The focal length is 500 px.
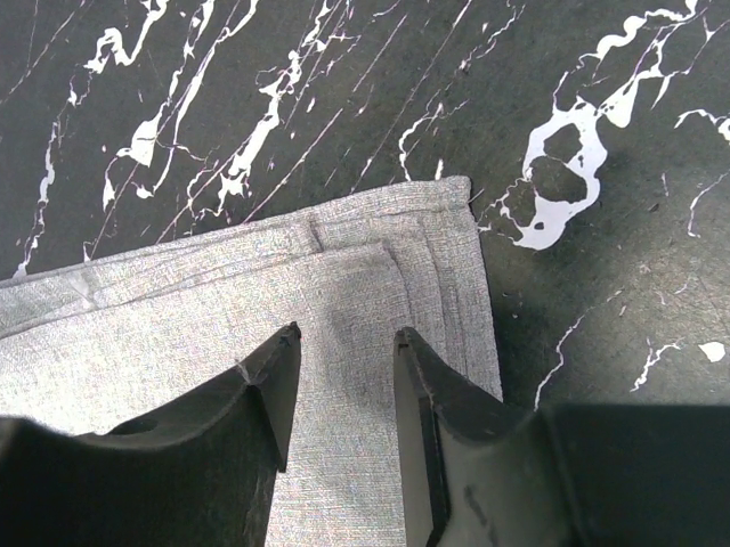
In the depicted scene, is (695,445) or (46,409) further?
(46,409)

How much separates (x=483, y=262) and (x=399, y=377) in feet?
0.158

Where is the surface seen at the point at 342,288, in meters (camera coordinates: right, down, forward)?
(-0.008, 0.005, 0.172)

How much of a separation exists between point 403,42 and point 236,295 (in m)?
0.106

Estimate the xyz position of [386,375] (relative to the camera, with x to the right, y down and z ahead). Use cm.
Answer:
(0.7, 3.5, 16.9)

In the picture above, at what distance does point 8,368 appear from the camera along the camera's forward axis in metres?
0.232

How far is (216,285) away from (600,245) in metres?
0.135

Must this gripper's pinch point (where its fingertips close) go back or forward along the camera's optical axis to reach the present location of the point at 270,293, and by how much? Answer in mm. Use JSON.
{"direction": "forward", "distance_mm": 33}

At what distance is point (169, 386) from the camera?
0.205 m

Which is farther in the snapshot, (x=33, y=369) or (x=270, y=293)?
(x=33, y=369)

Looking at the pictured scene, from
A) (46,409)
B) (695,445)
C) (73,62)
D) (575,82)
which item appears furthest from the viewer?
(46,409)

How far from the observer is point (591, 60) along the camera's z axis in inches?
5.36

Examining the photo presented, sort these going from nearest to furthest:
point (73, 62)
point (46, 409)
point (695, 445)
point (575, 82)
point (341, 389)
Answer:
point (695, 445)
point (575, 82)
point (341, 389)
point (73, 62)
point (46, 409)

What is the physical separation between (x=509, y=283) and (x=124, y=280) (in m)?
0.156

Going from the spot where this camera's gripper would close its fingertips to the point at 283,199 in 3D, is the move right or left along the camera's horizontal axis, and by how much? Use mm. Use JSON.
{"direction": "left", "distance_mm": 23}

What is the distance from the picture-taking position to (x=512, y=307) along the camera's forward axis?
0.494 ft

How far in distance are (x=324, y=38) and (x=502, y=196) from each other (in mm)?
81

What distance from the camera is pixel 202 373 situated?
0.197 meters

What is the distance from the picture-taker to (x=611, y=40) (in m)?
0.134

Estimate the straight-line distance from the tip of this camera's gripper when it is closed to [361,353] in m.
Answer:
0.024

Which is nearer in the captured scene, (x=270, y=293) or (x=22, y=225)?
(x=270, y=293)

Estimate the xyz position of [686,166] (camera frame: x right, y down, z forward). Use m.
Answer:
(0.085, -0.028, 0.130)

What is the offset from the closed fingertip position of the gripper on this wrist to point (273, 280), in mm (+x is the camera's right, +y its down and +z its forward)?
(-27, -16, 32)

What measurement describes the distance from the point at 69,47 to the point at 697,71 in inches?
9.25

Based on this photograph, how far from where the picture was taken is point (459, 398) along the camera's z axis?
8.8 centimetres

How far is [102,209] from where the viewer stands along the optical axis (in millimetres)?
215

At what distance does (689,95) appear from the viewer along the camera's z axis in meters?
0.128
